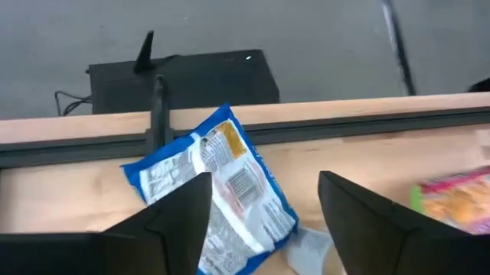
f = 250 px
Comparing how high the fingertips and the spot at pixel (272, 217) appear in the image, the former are higher.
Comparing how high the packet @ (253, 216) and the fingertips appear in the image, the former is lower.
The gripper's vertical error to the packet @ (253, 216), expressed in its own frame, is 10 cm down.
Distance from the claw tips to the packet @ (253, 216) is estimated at 14 cm.
